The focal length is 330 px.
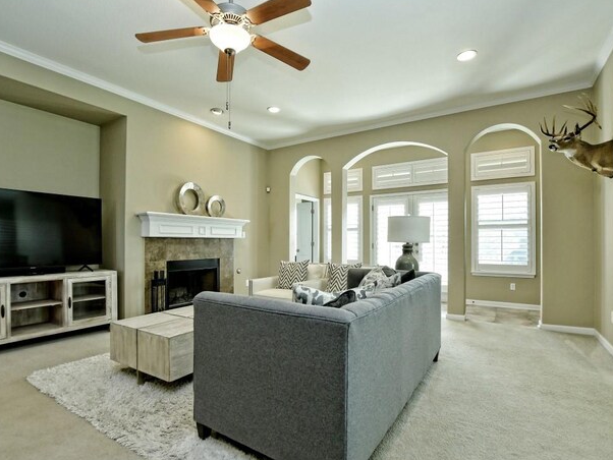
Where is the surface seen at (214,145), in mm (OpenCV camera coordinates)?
(-1478, -1356, 5217)

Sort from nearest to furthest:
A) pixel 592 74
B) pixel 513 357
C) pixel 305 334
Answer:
1. pixel 305 334
2. pixel 513 357
3. pixel 592 74

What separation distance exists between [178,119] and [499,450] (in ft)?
16.1

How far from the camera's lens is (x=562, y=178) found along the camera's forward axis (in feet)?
12.9

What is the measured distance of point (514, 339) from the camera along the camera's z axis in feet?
12.0

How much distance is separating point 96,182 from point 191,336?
3.11 m

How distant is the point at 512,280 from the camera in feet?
18.2

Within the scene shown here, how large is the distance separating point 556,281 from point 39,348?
5.72 metres

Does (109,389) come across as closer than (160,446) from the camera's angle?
No

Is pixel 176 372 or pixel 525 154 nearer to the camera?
pixel 176 372

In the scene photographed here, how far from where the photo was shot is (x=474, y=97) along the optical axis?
4170 millimetres

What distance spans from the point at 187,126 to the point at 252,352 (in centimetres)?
418

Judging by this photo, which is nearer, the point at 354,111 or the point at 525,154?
the point at 354,111

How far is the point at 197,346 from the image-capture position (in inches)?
66.2

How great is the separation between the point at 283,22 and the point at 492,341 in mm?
3750

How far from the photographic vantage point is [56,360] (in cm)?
287

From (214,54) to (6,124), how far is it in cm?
248

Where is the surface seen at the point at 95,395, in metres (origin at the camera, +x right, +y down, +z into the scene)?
(-1.46, 1.15, 2.21)

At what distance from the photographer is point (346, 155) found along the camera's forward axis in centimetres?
543

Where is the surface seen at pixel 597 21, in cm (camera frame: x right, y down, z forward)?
(241, -172, 279)

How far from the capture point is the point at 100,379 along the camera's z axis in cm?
246

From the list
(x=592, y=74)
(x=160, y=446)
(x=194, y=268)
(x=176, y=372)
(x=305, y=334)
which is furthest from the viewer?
(x=194, y=268)

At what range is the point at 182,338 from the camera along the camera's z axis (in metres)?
2.30
